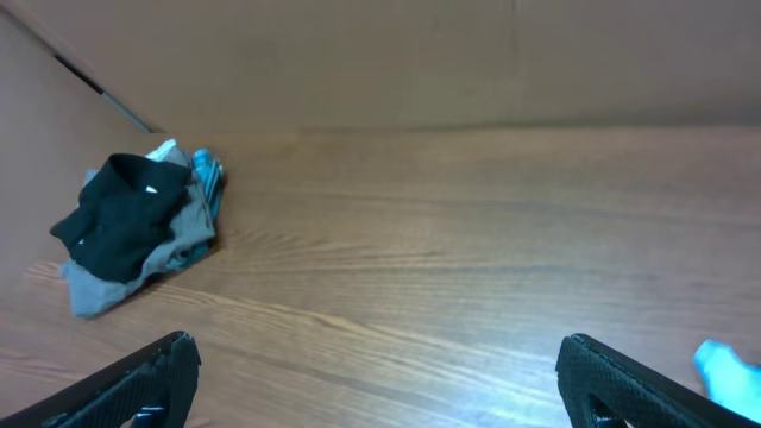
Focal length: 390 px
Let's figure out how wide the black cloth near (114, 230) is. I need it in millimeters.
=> 215 millimeters.
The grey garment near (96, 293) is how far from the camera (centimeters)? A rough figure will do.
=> 63 centimeters.
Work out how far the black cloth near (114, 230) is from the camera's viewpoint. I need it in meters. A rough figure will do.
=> 0.62 meters.
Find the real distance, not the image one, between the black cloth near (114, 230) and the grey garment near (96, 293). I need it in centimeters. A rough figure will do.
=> 11 centimeters.
